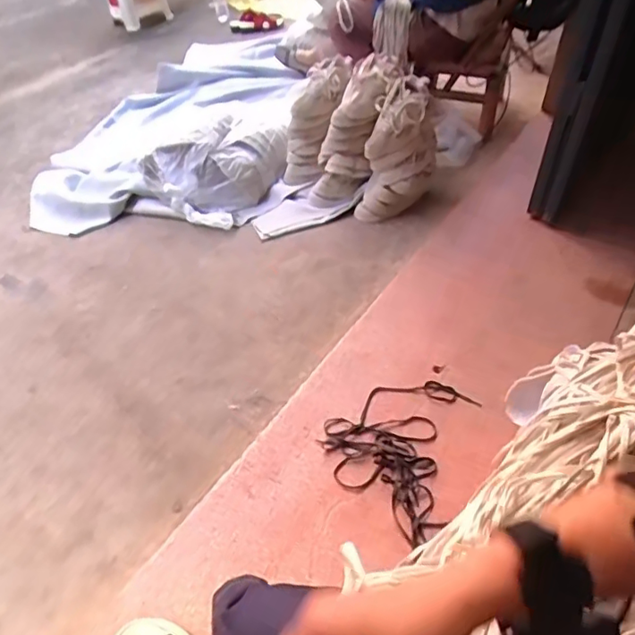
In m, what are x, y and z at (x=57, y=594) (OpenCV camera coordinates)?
(-0.420, 0.447, 0.895)

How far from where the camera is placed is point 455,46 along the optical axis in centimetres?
195.3

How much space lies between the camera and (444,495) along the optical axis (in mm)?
972

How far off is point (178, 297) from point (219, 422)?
1.657 ft

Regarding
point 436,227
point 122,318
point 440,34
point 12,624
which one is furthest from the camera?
point 440,34

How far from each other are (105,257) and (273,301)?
569 mm

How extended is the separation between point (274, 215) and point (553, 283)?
85.7 centimetres

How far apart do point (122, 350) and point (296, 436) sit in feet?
1.698

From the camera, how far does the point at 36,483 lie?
3.348ft

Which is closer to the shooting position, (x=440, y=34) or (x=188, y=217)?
(x=188, y=217)

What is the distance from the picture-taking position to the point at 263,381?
47.29 inches

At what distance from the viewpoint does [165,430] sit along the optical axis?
3.630ft

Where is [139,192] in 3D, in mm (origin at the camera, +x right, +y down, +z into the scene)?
(-565, -395, 1755)

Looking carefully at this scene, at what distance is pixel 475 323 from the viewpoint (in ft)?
4.226

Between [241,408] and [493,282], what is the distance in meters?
0.669

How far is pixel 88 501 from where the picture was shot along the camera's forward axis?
1003 millimetres

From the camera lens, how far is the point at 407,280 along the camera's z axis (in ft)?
4.469

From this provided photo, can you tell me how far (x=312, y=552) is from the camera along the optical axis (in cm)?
90.3

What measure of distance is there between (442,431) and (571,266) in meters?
0.558

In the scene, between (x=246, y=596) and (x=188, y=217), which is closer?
(x=246, y=596)

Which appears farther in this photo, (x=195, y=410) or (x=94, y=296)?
(x=94, y=296)

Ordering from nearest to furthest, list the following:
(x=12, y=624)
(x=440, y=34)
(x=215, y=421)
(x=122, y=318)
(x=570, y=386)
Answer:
1. (x=570, y=386)
2. (x=12, y=624)
3. (x=215, y=421)
4. (x=122, y=318)
5. (x=440, y=34)

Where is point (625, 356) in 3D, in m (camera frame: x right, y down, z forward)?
(0.421, 0.053, 0.758)
